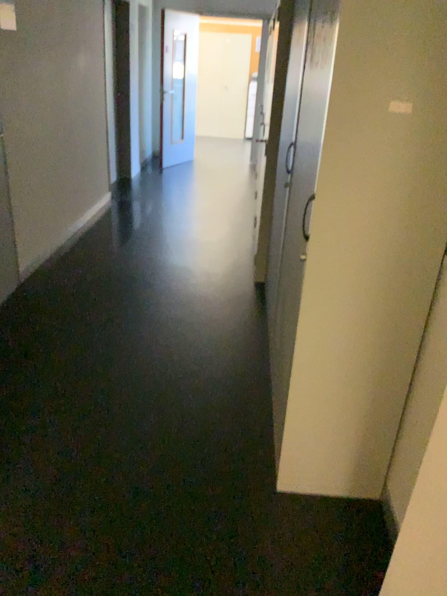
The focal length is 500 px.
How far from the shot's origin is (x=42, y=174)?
359 cm

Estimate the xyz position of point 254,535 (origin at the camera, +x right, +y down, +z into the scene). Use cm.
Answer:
(11, 85, 175)

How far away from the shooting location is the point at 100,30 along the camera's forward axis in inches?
183

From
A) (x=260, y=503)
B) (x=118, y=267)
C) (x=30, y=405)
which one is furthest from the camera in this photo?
(x=118, y=267)

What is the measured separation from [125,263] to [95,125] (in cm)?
169

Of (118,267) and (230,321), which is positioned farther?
(118,267)

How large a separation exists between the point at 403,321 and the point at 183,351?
1.48 metres

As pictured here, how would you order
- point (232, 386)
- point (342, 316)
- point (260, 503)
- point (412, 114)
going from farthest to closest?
point (232, 386), point (260, 503), point (342, 316), point (412, 114)

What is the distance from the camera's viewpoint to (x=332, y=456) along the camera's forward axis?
185cm

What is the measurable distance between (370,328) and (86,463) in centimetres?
126

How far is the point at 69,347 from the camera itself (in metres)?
2.78

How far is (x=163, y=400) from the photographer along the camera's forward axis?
95.0 inches

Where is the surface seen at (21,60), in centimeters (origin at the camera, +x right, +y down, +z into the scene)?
(-126, -144, 313)

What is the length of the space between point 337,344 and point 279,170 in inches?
64.2

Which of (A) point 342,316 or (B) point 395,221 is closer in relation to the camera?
(B) point 395,221

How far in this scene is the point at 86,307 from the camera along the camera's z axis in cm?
323

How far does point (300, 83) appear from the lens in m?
2.08

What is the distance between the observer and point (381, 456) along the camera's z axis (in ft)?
6.04

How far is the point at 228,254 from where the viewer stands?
419 centimetres

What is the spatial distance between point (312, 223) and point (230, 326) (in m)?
1.64

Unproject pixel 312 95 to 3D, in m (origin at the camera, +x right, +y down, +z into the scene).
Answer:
(0.33, -0.73, 1.86)

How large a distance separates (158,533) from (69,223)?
10.3 ft
